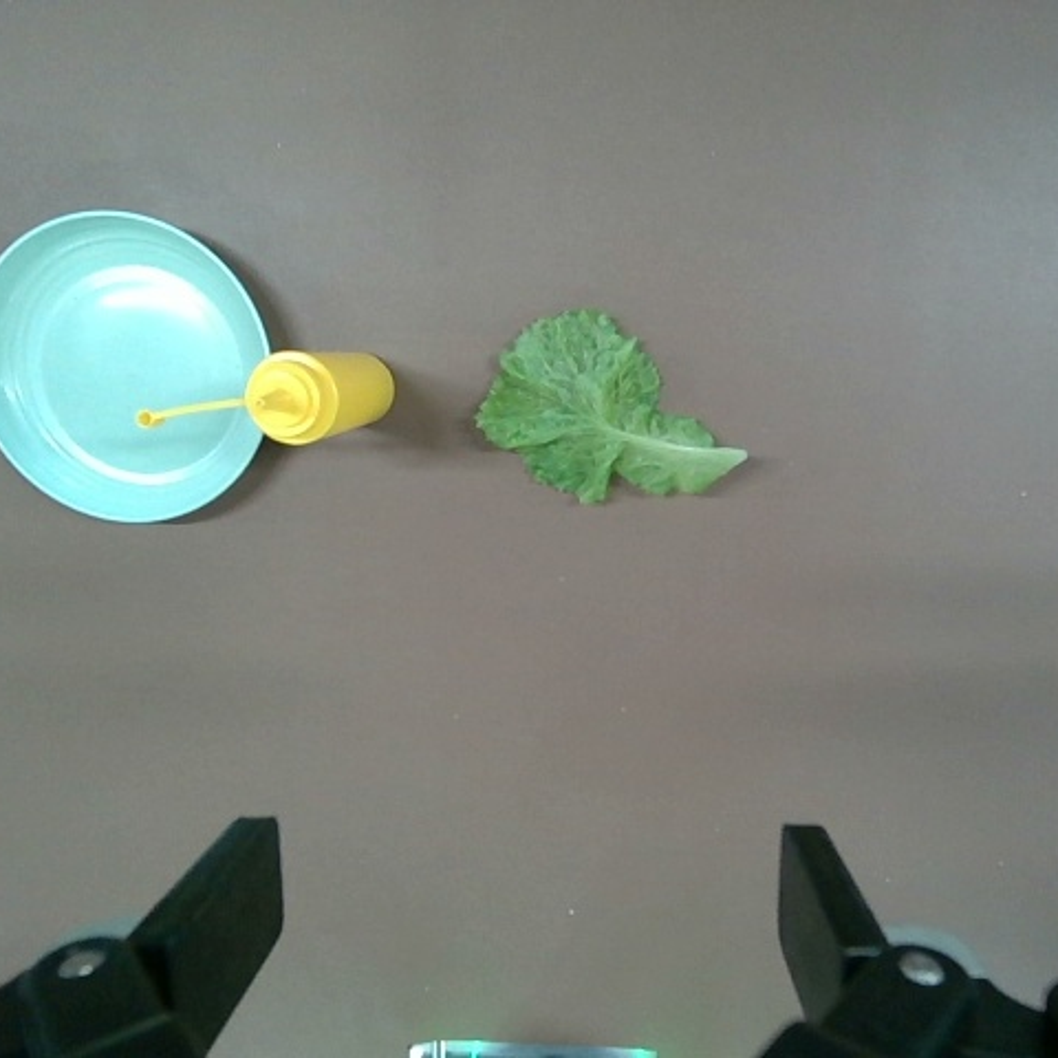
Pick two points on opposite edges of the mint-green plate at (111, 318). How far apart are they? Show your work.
Real span ≈ 20.0 cm
Edge pixels: (104, 518), (128, 214)
Apparent span = √((128 - 104)² + (518 - 214)²) = 305 px
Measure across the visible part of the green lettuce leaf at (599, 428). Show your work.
Real span ≈ 14.0 cm
Edge pixels: (516, 341), (663, 494)
Apparent span = √((663 - 516)² + (494 - 341)²) = 212 px
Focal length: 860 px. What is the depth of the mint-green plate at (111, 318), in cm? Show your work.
Depth = focal length × real span / apparent span = 860 × 20.0 / 305 = 56.4 cm
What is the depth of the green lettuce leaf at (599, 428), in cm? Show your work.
Depth = focal length × real span / apparent span = 860 × 14.0 / 212 = 56.8 cm
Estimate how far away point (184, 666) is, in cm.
61.7
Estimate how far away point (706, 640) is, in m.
0.608
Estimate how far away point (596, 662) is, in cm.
61.2
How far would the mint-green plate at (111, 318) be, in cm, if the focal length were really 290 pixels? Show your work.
Depth = focal length × real span / apparent span = 290 × 20.0 / 305 = 19.0 cm
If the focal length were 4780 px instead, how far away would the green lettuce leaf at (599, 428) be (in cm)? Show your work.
Depth = focal length × real span / apparent span = 4780 × 14.0 / 212 = 315.7 cm
